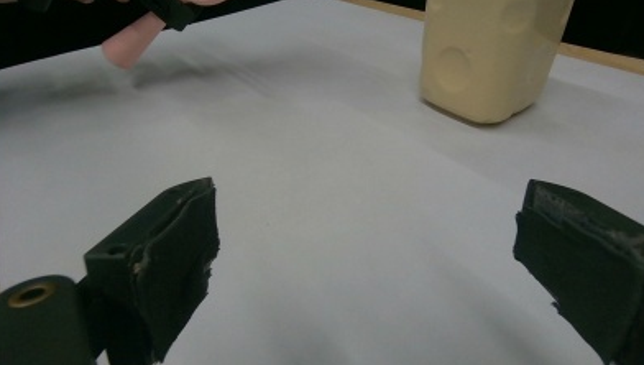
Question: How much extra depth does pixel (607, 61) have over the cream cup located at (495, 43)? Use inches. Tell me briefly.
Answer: Looks like 5.0 inches.

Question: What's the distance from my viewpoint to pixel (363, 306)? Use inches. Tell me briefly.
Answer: It's roughly 6.7 inches from the lens.

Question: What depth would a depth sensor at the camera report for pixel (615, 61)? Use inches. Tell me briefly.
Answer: I'd say 14.0 inches.

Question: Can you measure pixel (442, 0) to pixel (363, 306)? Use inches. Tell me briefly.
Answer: Around 8.3 inches.

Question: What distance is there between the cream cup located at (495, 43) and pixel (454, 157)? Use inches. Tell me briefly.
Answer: Around 3.1 inches, point to point.

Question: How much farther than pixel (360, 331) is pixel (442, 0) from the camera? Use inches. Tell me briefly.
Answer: Looks like 3.3 inches.

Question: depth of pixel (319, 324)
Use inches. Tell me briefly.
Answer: Somewhere near 6.5 inches.

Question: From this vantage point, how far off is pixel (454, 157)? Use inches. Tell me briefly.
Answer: 9.9 inches or so.

